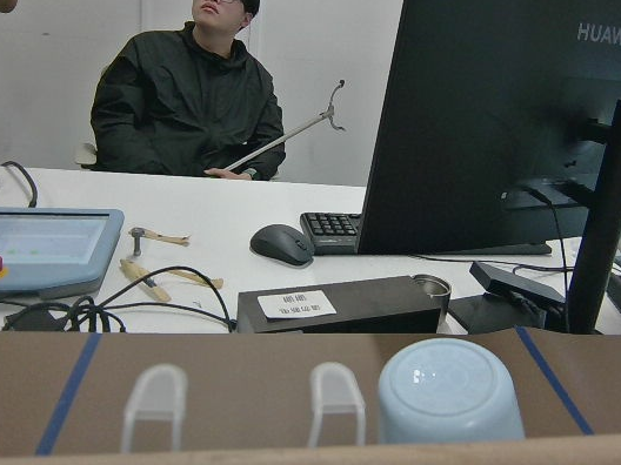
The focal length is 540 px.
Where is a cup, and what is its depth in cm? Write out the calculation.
Location: (445, 389)
Endpoints: (379, 392), (513, 388)
Apparent size = √((513 - 379)² + (392 - 388)²) = 134 px
True size ≈ 5.5 cm
Distance = focal length · true size / apparent size = 540 · 5.5 / 134 = 22.2 cm
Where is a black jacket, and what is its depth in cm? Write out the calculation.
Location: (179, 109)
Endpoints: (92, 109), (272, 91)
Apparent size = √((272 - 92)² + (109 - 91)²) = 181 px
True size ≈ 53.4 cm
Distance = focal length · true size / apparent size = 540 · 53.4 / 181 = 159.3 cm
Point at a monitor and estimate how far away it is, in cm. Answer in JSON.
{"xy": [515, 65], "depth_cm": 57.1}
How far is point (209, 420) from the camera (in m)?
0.39
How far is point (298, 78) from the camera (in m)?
2.35
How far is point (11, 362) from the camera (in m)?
0.42
